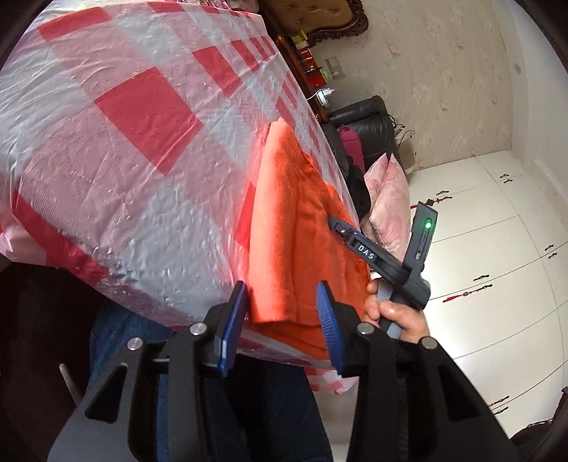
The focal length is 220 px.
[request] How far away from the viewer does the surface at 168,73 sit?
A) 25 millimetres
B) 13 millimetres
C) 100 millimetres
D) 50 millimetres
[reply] C)
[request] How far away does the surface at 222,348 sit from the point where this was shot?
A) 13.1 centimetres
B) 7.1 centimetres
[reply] B)
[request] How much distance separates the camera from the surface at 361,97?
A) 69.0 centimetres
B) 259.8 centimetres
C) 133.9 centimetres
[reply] C)
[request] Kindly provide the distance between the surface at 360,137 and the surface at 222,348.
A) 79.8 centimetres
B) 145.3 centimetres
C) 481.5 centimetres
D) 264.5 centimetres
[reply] B)
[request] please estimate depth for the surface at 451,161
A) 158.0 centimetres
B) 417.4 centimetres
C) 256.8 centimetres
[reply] A)
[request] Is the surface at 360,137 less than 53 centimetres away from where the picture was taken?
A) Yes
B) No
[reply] B)
